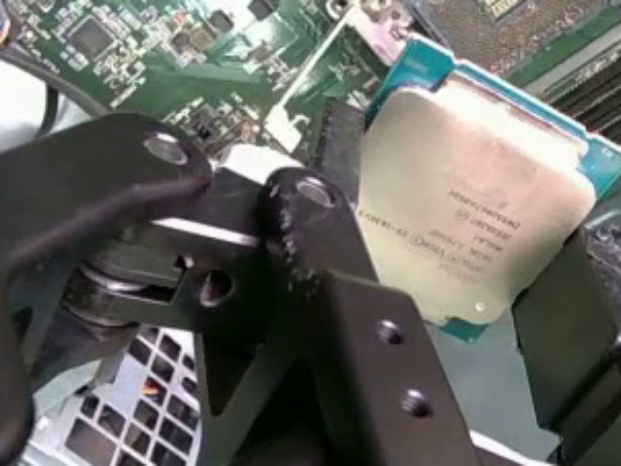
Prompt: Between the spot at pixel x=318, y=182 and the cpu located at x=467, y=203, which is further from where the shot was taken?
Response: cpu located at x=467, y=203

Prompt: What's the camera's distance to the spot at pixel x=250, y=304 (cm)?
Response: 11.0

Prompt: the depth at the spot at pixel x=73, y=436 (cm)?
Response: 30.3

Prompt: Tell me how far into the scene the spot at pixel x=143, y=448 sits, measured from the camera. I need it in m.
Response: 0.324

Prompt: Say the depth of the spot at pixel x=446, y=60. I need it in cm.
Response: 13.3

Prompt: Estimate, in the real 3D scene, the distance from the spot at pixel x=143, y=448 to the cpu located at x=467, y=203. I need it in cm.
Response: 22.1

